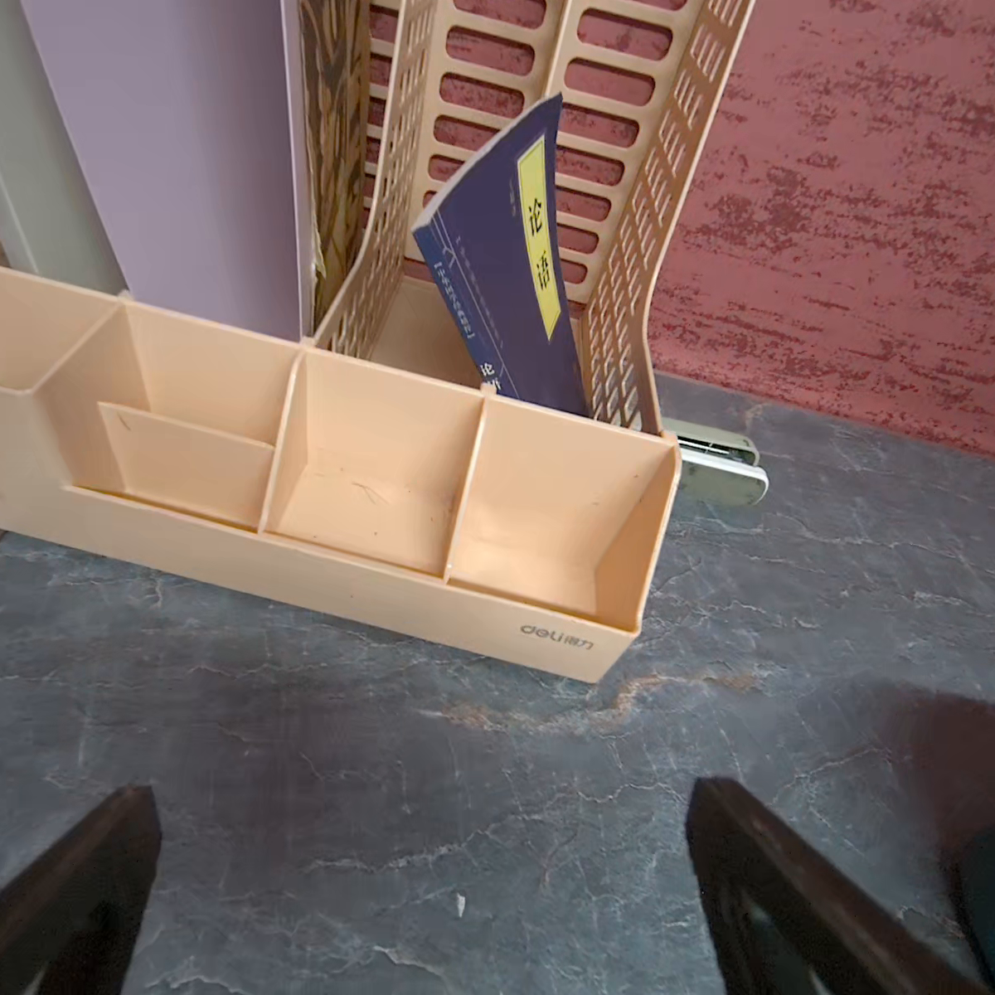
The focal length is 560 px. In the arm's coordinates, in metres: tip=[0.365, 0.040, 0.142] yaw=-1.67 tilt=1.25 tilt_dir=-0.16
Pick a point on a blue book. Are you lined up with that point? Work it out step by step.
Blue book: at (488, 225)
Spot straight below the gripper: (358, 946)
Offset right in the image: about 0.026 m
Offset up in the image: about 0.213 m
Image right, in the arm's axes = (cos(yaw), sin(yaw)) = (cos(-1.67), sin(-1.67)) = (-0.099, -0.995)
Image up, in the arm's axes = (-sin(yaw), cos(yaw)) = (0.995, -0.099)
Move = offset right * image right + offset up * image up = 0.026 * (-0.099, -0.995) + 0.213 * (0.995, -0.099) = (0.209, -0.047) m
Goal = tip + move = (0.365, 0.040) + (0.209, -0.047) = (0.574, -0.007) m
Distance to move = sqrt(0.209^2 + (-0.047)^2) = 0.214 m
Lined up (within 0.02 m)? 0.214 >= 0.02, so no
